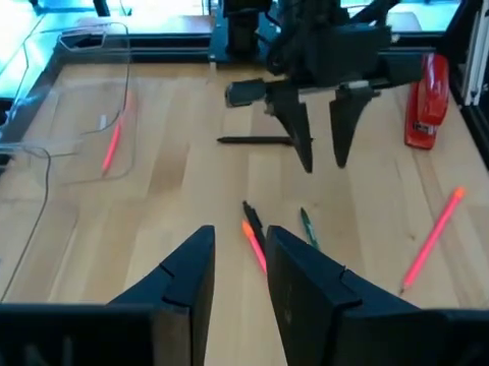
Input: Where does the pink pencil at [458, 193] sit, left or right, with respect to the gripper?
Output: right
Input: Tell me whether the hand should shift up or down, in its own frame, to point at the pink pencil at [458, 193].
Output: down
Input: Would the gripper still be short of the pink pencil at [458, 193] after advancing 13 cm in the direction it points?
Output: yes
